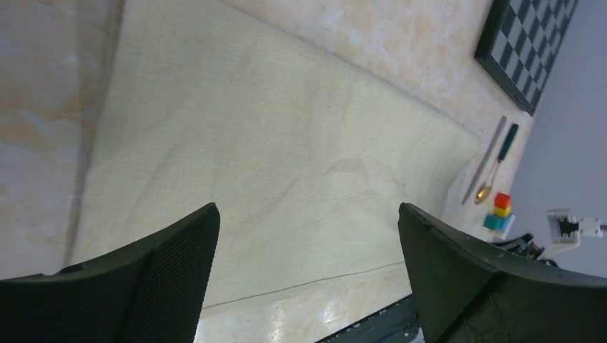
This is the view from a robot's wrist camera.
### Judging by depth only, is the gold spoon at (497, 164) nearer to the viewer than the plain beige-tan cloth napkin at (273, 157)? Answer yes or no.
No

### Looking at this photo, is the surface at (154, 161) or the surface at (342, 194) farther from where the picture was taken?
surface at (342, 194)

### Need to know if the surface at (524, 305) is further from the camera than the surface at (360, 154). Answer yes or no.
No

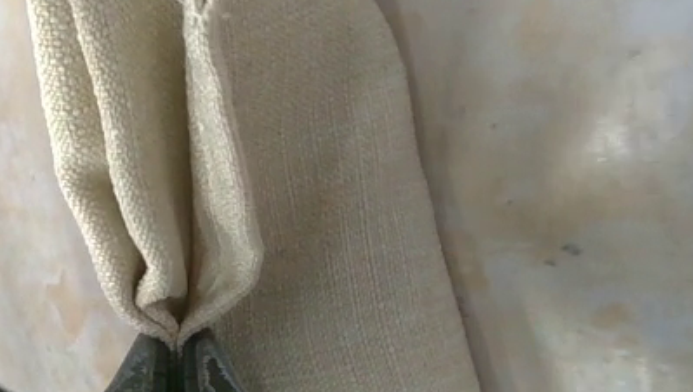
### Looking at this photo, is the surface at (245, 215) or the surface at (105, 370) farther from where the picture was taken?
surface at (105, 370)

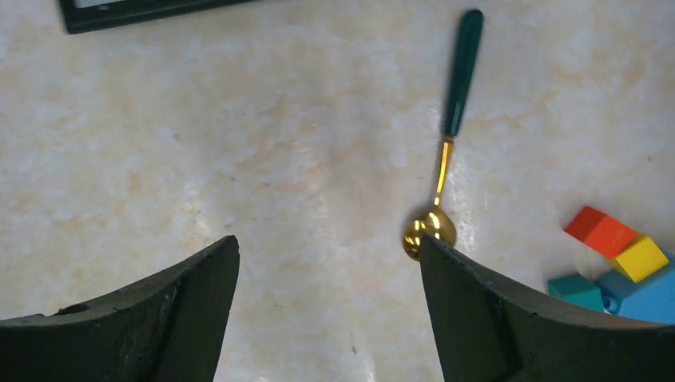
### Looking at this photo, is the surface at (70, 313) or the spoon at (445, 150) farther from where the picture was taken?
spoon at (445, 150)

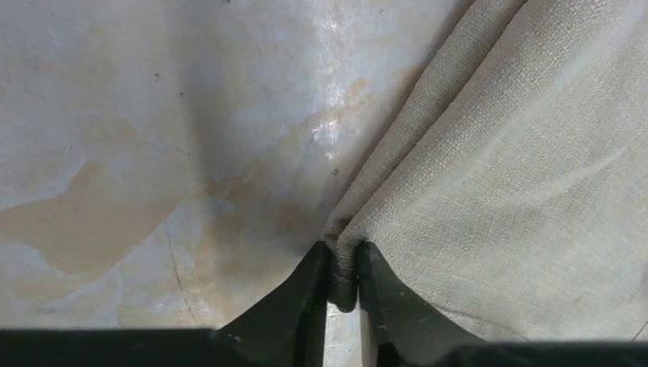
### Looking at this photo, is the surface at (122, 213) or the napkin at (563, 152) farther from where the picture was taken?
napkin at (563, 152)

